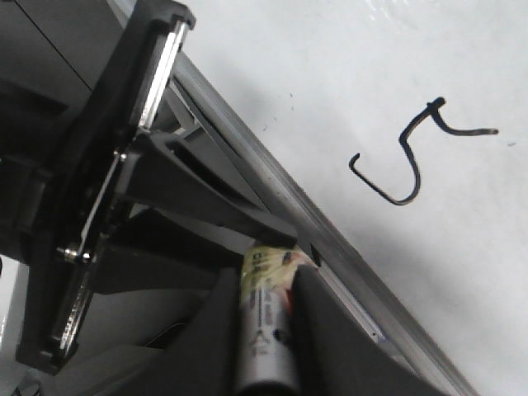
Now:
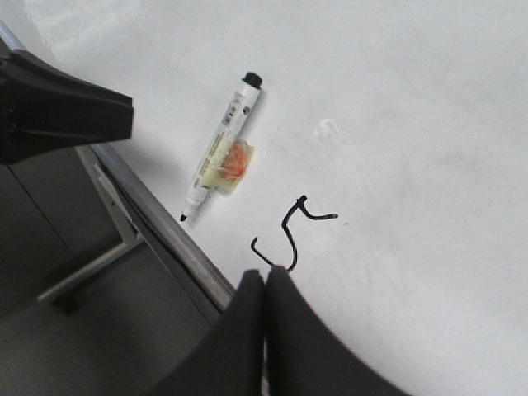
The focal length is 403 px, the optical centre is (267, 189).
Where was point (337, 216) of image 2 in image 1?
[496, 132]
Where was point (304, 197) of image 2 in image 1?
[441, 100]
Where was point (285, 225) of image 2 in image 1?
[404, 140]
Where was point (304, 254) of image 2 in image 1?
[431, 182]
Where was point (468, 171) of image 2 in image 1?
out of view
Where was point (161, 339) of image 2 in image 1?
hidden
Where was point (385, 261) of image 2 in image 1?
out of view
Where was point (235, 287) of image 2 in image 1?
[324, 215]
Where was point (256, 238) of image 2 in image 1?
[357, 154]
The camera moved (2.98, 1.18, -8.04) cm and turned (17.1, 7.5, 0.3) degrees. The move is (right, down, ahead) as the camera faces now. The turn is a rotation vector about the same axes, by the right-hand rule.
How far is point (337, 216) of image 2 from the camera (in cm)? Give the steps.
Same point in image 1: (496, 132)
Lens distortion: small
Without the rotation = (496, 132) rotated by (-17.1, -7.5, -0.3) degrees = (431, 252)
Disparity in x = 431 - 337 = 94 px
Pixels from centre = 431 - 267 = 164 px
Depth = (focal length * move right - pixels from centre * move ahead) / disparity = (403 * 2.98 - 164 * (-8.04)) / 94 = (1200.94 - (-1318.56)) / 94 = 2519.5 / 94 = 26.8 cm
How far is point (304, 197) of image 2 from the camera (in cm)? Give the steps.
Same point in image 1: (441, 100)
Lens distortion: small
Without the rotation = (441, 100) rotated by (-17.1, -7.5, -0.3) degrees = (378, 222)
Disparity in x = 378 - 304 = 74 px
Pixels from centre = 378 - 267 = 111 px
Depth = (focal length * move right - pixels from centre * move ahead) / disparity = (403 * 2.98 - 111 * (-8.04)) / 74 = (1200.94 - (-892.44)) / 74 = 2093.38 / 74 = 28.3 cm
